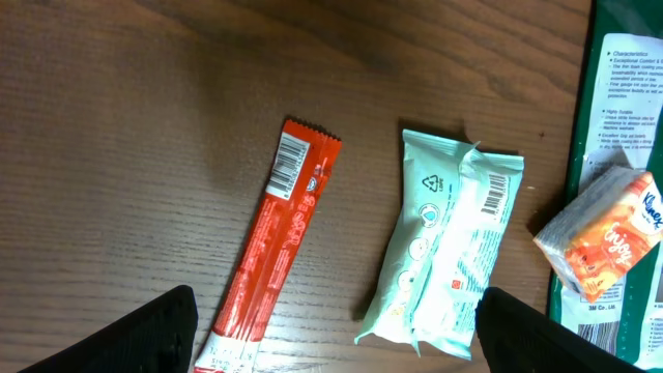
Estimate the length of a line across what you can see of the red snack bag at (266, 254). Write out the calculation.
Real size: about 2.7 cm
Edge pixels: (246, 247), (292, 264)
Size in the image = sqrt((292 - 246)^2 + (264 - 247)^2) = 49 px
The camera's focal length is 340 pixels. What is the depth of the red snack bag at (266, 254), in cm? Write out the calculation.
Depth = focal length * real size / size in the image = 340 * 2.7 / 49 = 18.7 cm
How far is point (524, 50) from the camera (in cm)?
20.6
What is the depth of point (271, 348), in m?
0.204
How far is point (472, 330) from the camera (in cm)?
21.2
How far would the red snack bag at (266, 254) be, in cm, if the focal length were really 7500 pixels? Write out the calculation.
Depth = focal length * real size / size in the image = 7500 * 2.7 / 49 = 413.3 cm
